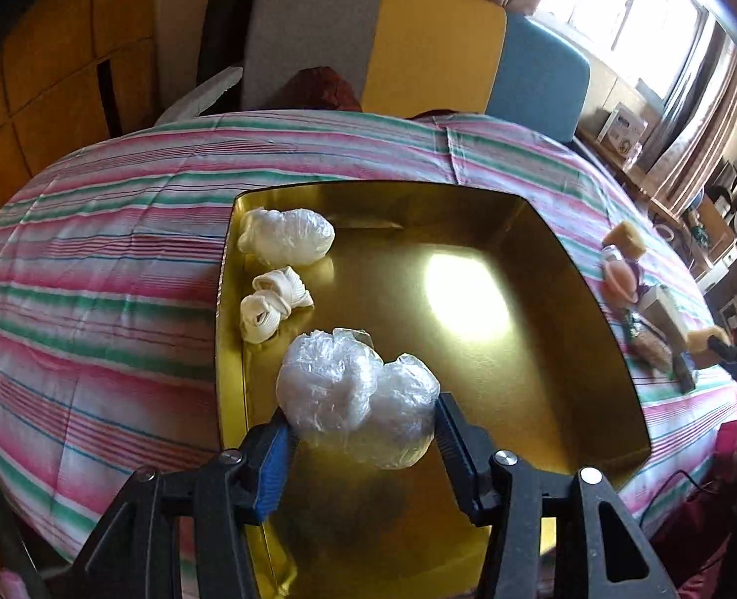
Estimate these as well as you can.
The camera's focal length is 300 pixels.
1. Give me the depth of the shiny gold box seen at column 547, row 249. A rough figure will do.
25 cm
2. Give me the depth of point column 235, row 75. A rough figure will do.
64 cm
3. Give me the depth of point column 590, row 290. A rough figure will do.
21 cm
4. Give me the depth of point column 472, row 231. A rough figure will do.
30 cm
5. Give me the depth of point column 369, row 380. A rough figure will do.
11 cm
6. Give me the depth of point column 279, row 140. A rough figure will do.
35 cm
